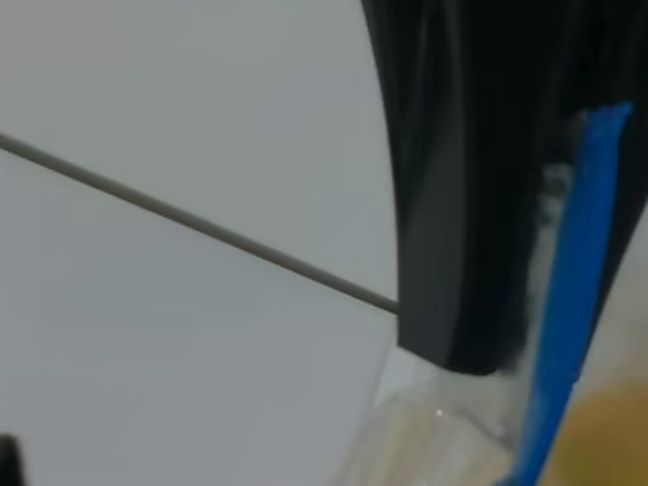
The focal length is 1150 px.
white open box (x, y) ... not in the image
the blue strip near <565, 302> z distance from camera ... 14 cm
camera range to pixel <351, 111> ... 57 cm
